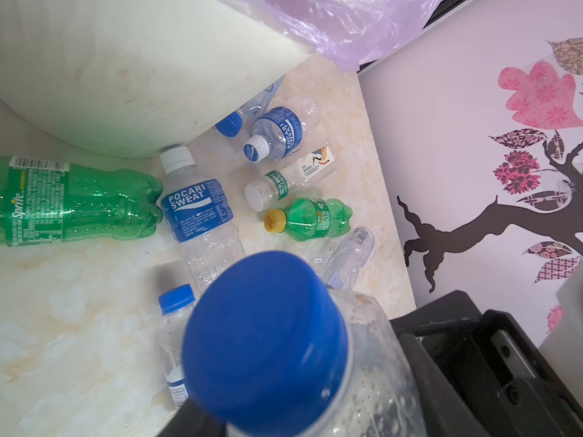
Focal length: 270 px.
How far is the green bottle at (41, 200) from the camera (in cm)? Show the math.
True size ≈ 5.7 cm
Edges: (41, 160), (41, 242)
Size in the image = 242 - 160 = 82 px
Depth = focal length * true size / size in the image = 270 * 5.7 / 82 = 18.8 cm
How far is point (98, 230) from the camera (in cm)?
22.6
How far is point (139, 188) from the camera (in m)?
0.24
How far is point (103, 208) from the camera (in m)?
0.22
